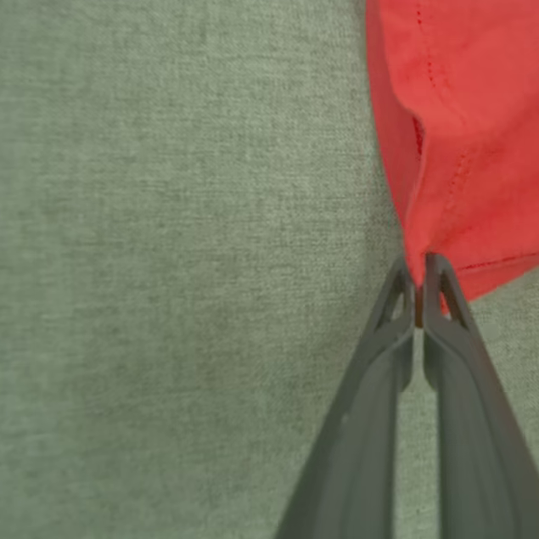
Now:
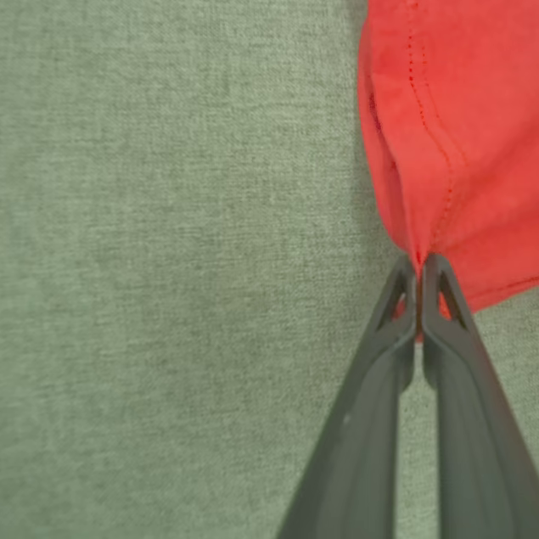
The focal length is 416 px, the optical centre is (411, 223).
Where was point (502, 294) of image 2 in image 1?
[495, 269]
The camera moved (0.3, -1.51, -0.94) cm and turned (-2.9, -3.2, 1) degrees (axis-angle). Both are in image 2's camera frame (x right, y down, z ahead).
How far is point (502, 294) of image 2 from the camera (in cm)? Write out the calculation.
Match in image 1: (495, 269)
Lens distortion: small
With the camera's turn undone = (495, 269) rotated by (2.9, 3.2, -1) degrees = (520, 247)
Disparity in y = 247 − 294 = -47 px
Pixels from centre = 247 − 223 = 24 px
Depth = (focal length × move down − pixels from centre × move ahead) / disparity = (416 × (-1.51) − 24 × (-0.94)) / (-47) = (-628.16 − (-22.56)) / (-47) = -605.6 / (-47) = 12.9 cm
